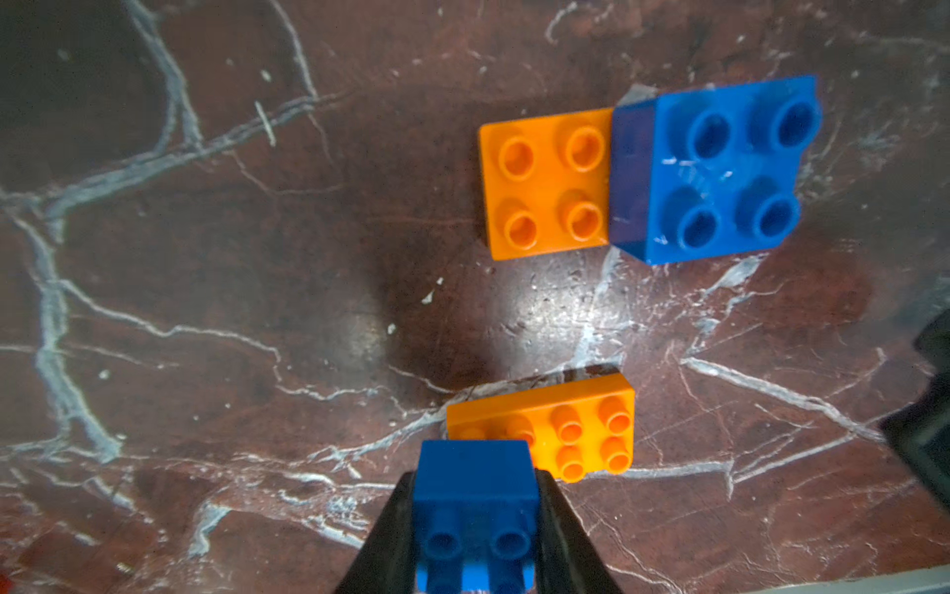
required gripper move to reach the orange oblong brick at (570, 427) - Right 3 cm, up 0 cm, forward 2 cm.
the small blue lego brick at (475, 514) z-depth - 8 cm.
